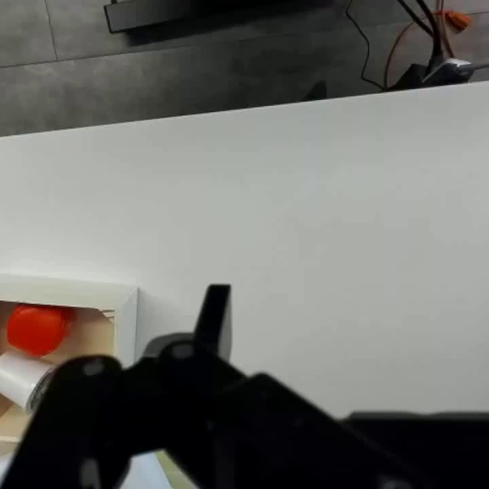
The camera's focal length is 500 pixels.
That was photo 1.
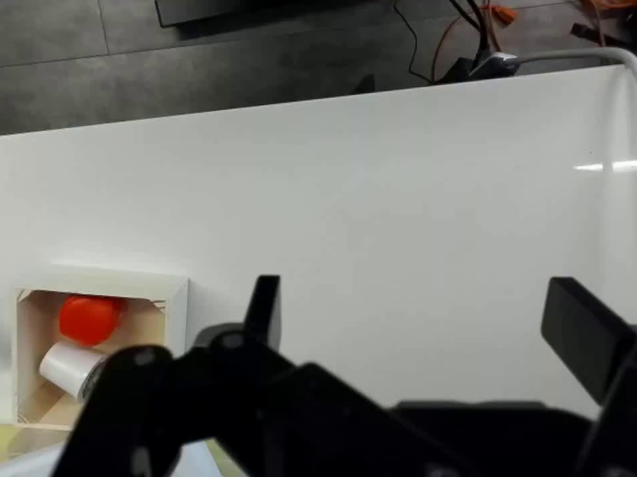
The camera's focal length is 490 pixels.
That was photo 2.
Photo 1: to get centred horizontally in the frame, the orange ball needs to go right.
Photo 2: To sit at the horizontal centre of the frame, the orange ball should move right.
